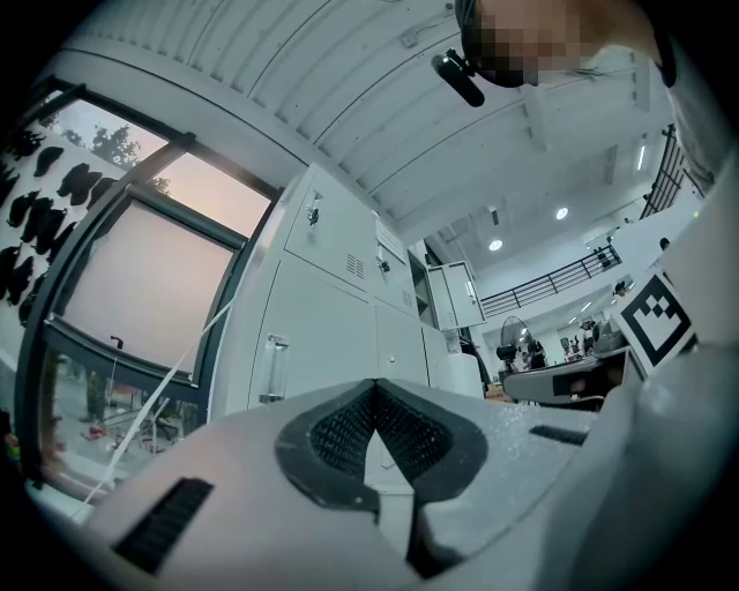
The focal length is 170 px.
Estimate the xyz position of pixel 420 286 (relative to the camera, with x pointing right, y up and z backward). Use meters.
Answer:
(0.319, 0.041, -1.091)

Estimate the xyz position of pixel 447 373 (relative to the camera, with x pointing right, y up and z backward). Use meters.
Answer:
(0.368, -0.389, -0.757)

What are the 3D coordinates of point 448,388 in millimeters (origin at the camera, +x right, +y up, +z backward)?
(362, -447, -715)

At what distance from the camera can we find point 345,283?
1.474 feet

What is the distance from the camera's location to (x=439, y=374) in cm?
67.8

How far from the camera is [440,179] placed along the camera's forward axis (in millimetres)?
1545

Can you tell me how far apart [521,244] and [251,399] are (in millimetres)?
7288

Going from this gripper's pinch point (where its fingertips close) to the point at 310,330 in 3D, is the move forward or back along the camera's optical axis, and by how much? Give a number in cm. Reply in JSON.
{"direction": "forward", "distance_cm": 21.0}

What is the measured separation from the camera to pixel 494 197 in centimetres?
136.2

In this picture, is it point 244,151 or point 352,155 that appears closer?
point 244,151

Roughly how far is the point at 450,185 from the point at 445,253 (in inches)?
148.95

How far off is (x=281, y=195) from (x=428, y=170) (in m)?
1.406

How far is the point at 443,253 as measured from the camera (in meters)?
5.085

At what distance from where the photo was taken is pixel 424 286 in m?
1.082

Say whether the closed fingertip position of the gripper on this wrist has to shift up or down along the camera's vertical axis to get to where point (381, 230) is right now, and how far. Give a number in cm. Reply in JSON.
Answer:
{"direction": "up", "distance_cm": 33.7}

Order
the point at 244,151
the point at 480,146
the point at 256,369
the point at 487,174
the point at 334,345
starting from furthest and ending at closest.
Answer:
1. the point at 487,174
2. the point at 480,146
3. the point at 244,151
4. the point at 334,345
5. the point at 256,369

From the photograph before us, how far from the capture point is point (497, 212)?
12.994 ft

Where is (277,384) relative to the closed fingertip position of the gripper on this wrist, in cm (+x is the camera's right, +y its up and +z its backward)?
(-15.6, -9.2, -12.6)

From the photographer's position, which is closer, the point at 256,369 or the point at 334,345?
the point at 256,369

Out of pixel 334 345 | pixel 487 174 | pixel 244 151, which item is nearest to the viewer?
pixel 334 345

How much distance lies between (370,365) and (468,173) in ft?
6.648

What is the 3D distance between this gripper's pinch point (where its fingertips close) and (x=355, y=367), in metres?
0.286

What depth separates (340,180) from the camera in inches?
56.53

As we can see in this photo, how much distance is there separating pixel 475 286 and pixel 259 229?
4.685 feet

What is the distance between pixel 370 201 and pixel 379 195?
142 mm

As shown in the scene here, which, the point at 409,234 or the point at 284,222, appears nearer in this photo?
the point at 284,222

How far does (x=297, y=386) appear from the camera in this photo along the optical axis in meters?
0.259
